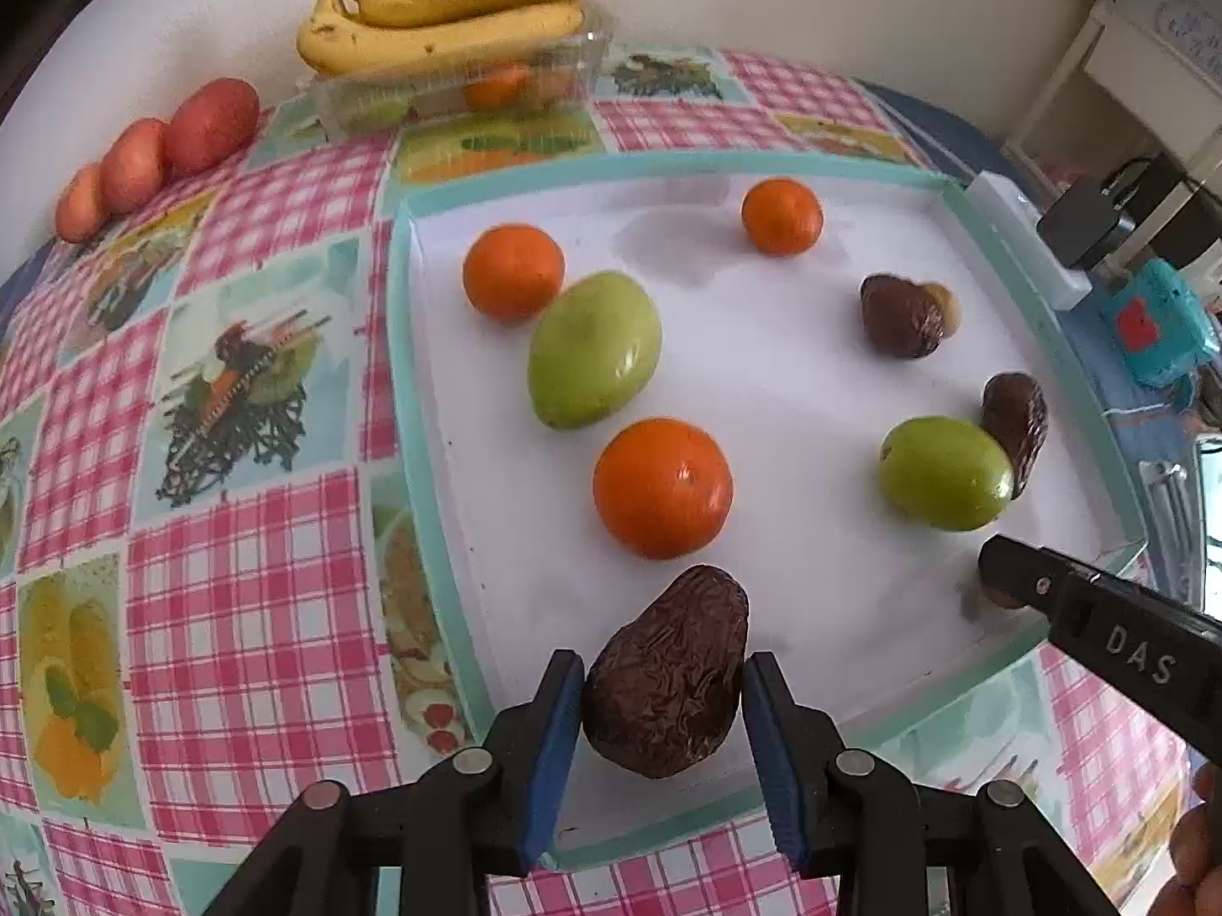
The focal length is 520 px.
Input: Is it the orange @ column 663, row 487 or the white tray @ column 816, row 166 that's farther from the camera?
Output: The white tray is the more distant one.
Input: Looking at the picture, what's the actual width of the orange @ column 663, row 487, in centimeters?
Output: The orange @ column 663, row 487: about 4 centimeters.
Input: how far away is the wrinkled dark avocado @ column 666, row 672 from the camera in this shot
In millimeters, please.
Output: Maybe 111 millimeters.
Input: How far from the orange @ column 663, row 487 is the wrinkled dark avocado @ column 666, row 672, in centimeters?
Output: Around 5 centimeters.
